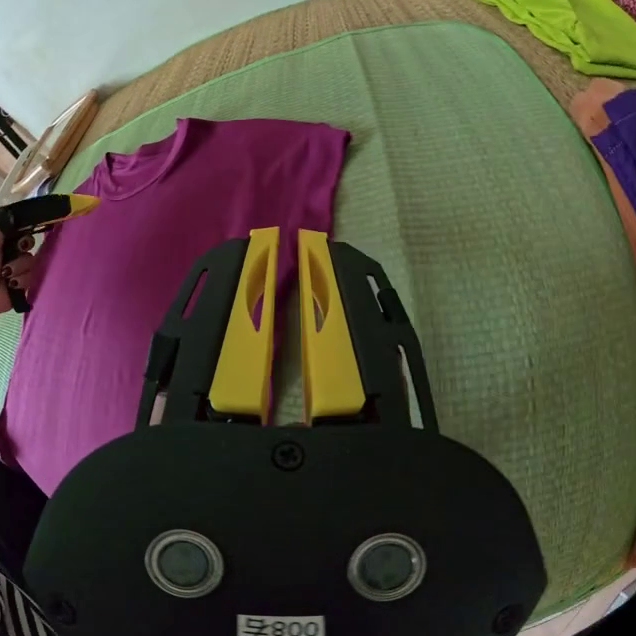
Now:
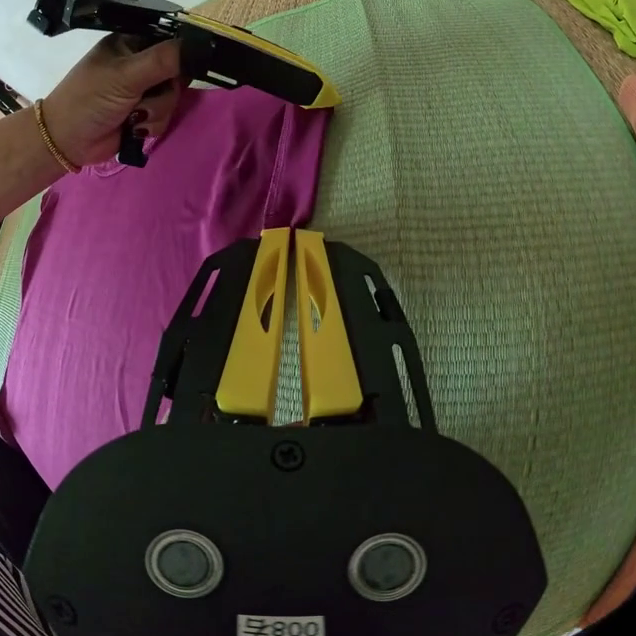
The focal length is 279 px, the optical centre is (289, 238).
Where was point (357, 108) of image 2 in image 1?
[357, 137]
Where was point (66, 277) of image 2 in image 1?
[78, 296]
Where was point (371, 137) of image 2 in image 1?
[371, 160]
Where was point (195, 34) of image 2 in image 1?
moved
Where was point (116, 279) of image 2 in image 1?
[138, 293]
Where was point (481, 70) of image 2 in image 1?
[456, 101]
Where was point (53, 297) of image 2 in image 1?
[63, 316]
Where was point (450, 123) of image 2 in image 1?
[433, 146]
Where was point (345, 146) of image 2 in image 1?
[349, 168]
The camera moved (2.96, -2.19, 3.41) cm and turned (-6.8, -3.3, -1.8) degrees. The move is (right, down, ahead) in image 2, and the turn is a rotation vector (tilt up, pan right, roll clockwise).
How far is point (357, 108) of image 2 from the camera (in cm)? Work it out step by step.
Match in image 1: (357, 137)
Lens distortion: too large to triangulate
Depth by eye ≈ 21.0 cm
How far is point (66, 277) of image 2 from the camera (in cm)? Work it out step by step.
Match in image 1: (78, 296)
Lens distortion: too large to triangulate
Depth by eye ≈ 31.6 cm
